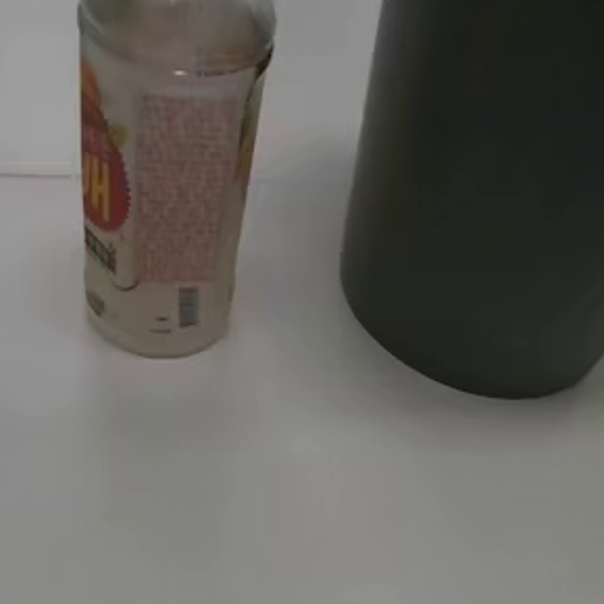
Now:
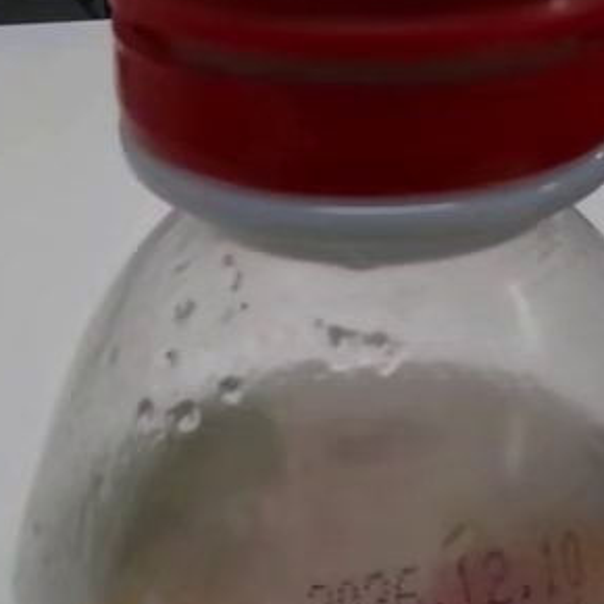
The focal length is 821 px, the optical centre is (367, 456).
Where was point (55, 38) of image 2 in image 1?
out of view
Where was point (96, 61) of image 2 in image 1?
out of view
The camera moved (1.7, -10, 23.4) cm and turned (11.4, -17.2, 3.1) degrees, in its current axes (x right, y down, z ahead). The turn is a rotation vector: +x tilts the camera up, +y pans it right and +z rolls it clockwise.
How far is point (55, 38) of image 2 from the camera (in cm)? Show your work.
Same point in image 1: out of view, so can't triangulate
Depth by eye ≈ 60.7 cm
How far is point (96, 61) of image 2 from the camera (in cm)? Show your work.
Same point in image 1: out of view, so can't triangulate
Depth by eye ≈ 57.1 cm
